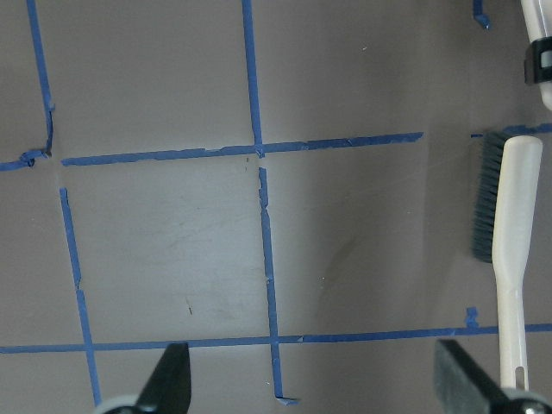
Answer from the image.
How far is the spot at (32,285) from the spot at (141,95), in cm? Reply in plain English. Answer: That's roughly 28.2 centimeters.
How far is the spot at (130,285) from the spot at (53,373), in cm? Reply in plain English. Answer: That's roughly 17.3 centimeters.
How far is the spot at (185,288) from the spot at (183,312), in cm? Reply in plain English. Answer: That's roughly 3.3 centimeters.
For this image, determine the depth of the spot at (141,95). Use cm. Reply in plain English. Answer: Close to 45.8 centimeters.
